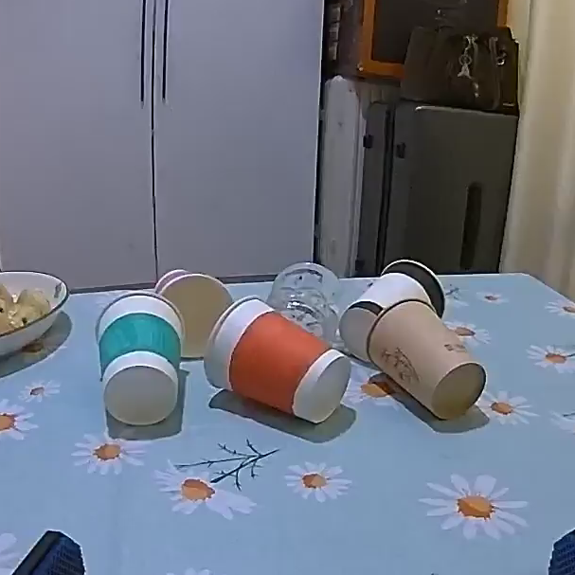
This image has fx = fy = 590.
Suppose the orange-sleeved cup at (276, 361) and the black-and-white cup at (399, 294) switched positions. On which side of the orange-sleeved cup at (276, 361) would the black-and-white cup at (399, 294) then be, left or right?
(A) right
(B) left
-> B
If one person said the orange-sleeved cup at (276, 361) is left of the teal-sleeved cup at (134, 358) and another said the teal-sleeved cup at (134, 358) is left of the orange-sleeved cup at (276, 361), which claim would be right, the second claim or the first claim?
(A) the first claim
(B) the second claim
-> B
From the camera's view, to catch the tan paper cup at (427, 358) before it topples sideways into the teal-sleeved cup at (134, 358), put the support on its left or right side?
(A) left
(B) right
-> A
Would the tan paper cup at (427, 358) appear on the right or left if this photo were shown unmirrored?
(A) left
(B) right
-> B
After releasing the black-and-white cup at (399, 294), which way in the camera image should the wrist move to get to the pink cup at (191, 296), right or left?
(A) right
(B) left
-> B
